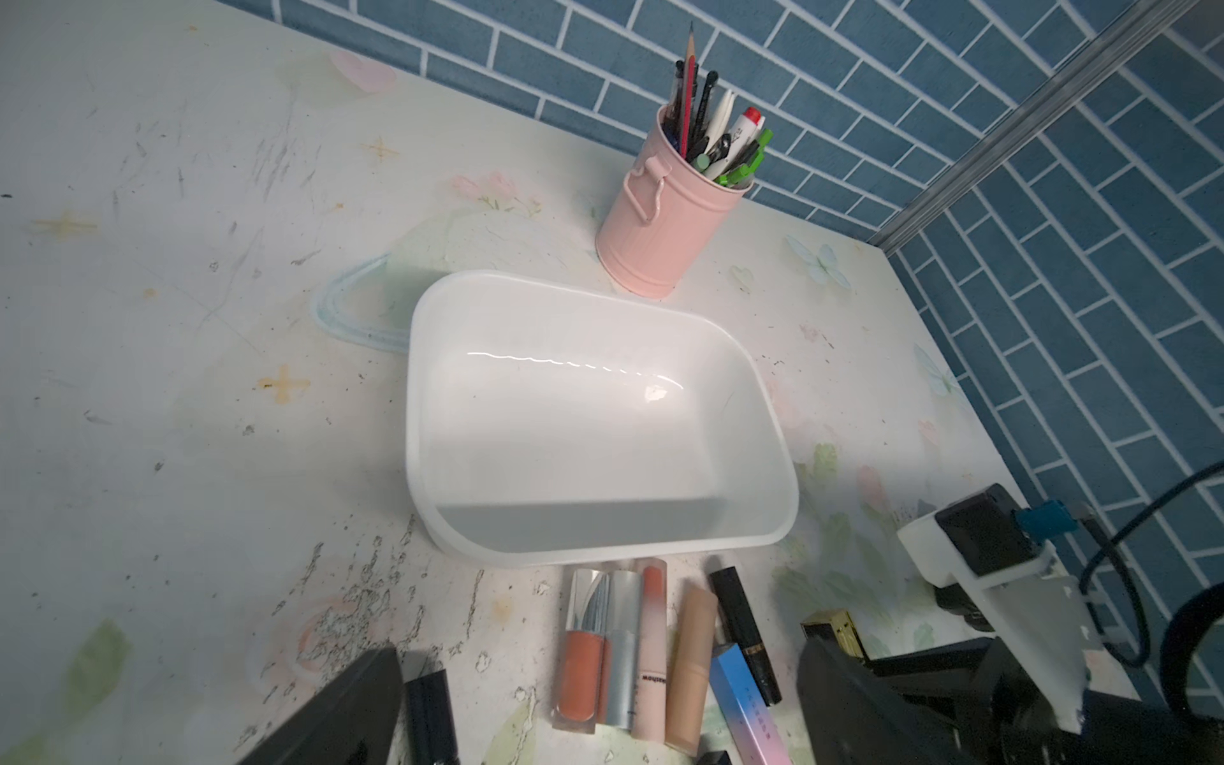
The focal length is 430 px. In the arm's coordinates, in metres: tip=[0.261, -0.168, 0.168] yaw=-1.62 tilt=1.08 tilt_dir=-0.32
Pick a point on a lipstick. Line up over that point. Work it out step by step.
Lipstick: at (724, 580)
Where the gripper would land: (458, 675)
Error right in the picture ~ 0.166 m
Error up in the picture ~ 0.053 m
Picture right, in the arm's axes = (cos(yaw), sin(yaw)) = (cos(-1.62), sin(-1.62)) = (-0.049, -0.999)
Picture up, in the arm's axes = (-sin(yaw), cos(yaw)) = (0.999, -0.049)
Move = error right * picture right + error up * picture up = 0.166 * (-0.049, -0.999) + 0.053 * (0.999, -0.049) = (0.045, -0.168) m
New position = tip + move = (0.261, -0.168) + (0.045, -0.168) = (0.306, -0.336) m
Distance to move = sqrt(0.045**2 + (-0.168)**2) = 0.174 m
Lined up to begin with (within 0.02 m)? 0.174 >= 0.02, so no
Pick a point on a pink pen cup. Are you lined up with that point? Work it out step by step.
Pink pen cup: at (669, 211)
Where the gripper would land: (458, 675)
Error right in the picture ~ 0.099 m
Error up in the picture ~ 0.298 m
Picture right, in the arm's axes = (cos(yaw), sin(yaw)) = (cos(-1.62), sin(-1.62)) = (-0.049, -0.999)
Picture up, in the arm's axes = (-sin(yaw), cos(yaw)) = (0.999, -0.049)
Move = error right * picture right + error up * picture up = 0.099 * (-0.049, -0.999) + 0.298 * (0.999, -0.049) = (0.293, -0.114) m
New position = tip + move = (0.261, -0.168) + (0.293, -0.114) = (0.554, -0.282) m
Distance to move = sqrt(0.293**2 + (-0.114)**2) = 0.314 m
Lined up (within 0.02 m)? 0.314 >= 0.02, so no
